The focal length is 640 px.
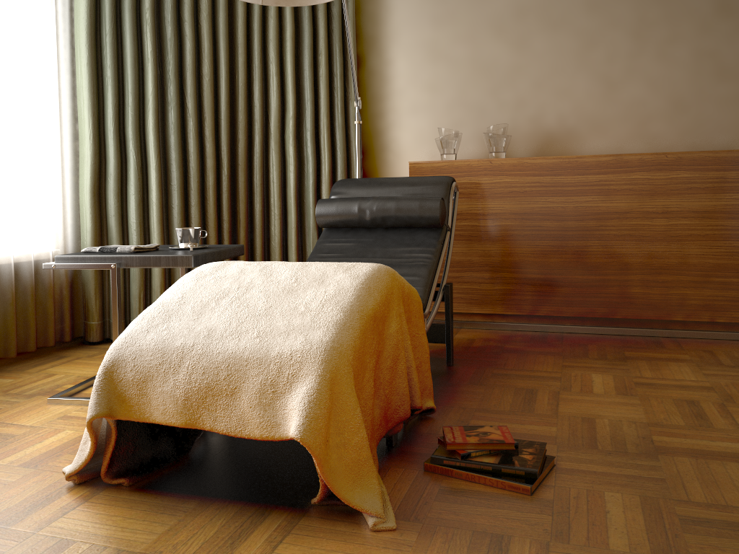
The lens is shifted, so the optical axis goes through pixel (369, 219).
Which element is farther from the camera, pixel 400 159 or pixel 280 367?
pixel 400 159

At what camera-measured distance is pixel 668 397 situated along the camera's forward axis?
218cm

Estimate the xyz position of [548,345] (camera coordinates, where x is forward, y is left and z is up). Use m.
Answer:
(2.98, -0.84, -0.59)

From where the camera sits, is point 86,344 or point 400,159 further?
point 400,159

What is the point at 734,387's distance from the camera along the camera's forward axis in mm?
2275

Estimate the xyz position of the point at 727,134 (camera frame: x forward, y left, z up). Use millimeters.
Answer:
(3372, -1892, 451)

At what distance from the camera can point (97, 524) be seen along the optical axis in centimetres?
138

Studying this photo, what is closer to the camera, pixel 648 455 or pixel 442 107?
pixel 648 455

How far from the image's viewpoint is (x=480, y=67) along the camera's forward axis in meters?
3.75

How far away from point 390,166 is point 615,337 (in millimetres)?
1629

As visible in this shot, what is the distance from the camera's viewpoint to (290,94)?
141 inches

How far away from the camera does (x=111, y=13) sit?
3116 mm

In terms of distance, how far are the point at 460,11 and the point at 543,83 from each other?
66cm

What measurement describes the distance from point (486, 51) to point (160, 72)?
1.83 meters

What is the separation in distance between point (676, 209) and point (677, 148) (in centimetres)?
55

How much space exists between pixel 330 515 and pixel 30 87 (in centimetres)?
245

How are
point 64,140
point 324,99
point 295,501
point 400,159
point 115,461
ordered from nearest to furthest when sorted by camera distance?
1. point 295,501
2. point 115,461
3. point 64,140
4. point 324,99
5. point 400,159

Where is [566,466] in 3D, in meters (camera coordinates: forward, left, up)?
(1.64, -0.51, -0.63)

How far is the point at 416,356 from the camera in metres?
2.00

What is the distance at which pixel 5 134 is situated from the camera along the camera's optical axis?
273cm

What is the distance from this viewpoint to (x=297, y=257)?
11.9 ft

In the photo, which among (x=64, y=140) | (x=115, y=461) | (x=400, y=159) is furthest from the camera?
(x=400, y=159)

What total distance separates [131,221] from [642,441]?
8.14ft
